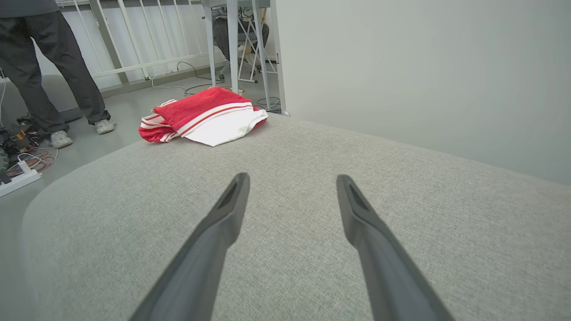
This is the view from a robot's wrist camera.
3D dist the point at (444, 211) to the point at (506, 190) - 99 millimetres
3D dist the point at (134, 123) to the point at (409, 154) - 1962 millimetres
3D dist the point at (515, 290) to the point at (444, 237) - 58 millimetres
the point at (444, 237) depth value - 200 millimetres
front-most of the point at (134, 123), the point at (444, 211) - The point at (444, 211)
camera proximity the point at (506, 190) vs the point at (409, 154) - The point at (506, 190)
